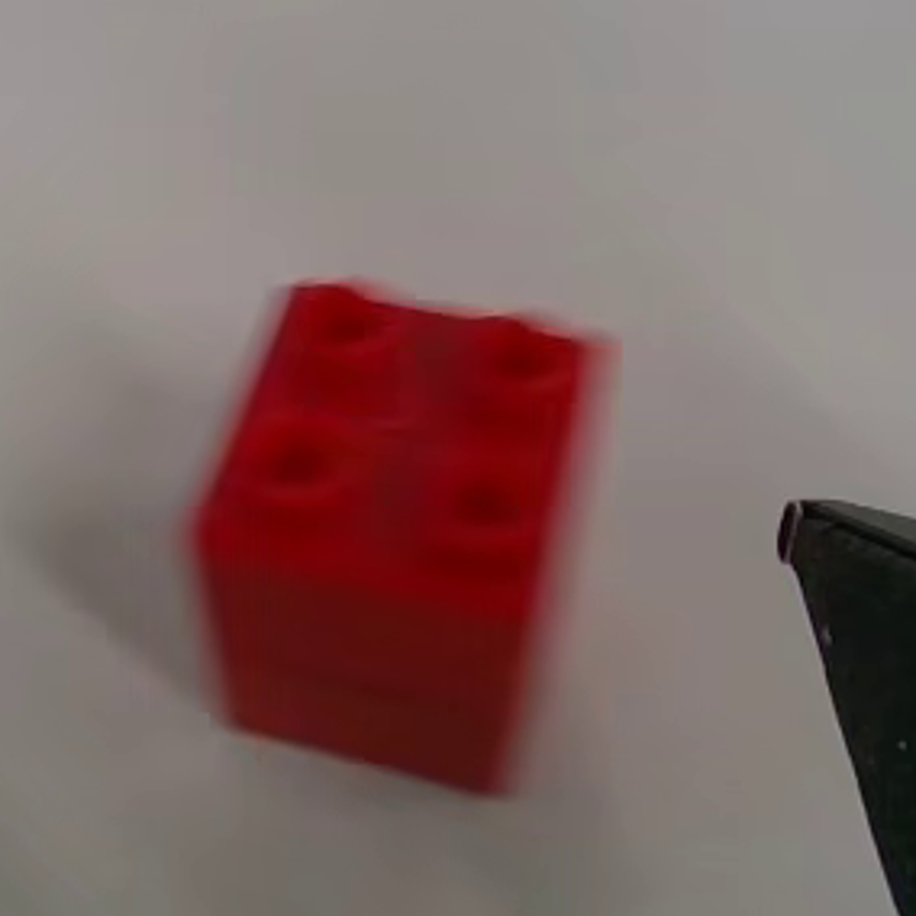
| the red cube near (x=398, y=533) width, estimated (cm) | 3.1 |
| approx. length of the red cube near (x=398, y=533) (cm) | 4.7 |
